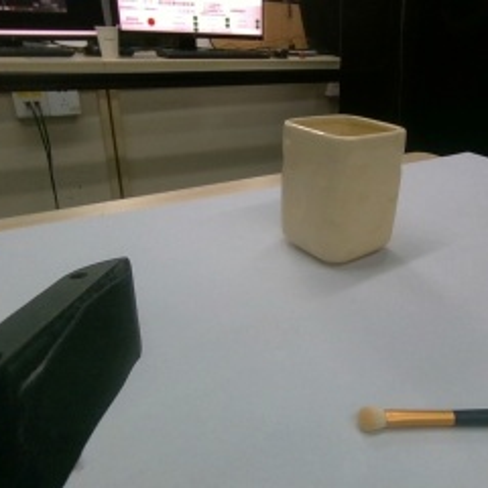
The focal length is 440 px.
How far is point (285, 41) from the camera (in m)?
2.083
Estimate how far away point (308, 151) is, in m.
0.346
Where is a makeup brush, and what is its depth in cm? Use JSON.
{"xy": [377, 419], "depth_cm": 22.3}
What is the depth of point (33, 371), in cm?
5.8
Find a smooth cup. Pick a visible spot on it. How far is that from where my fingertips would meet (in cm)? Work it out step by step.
Where the fingertips would meet: at (341, 273), depth: about 11.4 cm
Smooth cup: at (342, 149), depth: about 32.6 cm
Ahead = object depth - fingertip depth = 32.6 - 11.4 = 21.2 cm
Right of the fingertips: about 1.9 cm
Down from the fingertips: about -7.7 cm
Straight-line distance = sqrt(ahead^2 + right^2 + down^2) = sqrt(21.2^2 + 1.9^2 + (-7.7)^2) = 22.6 cm
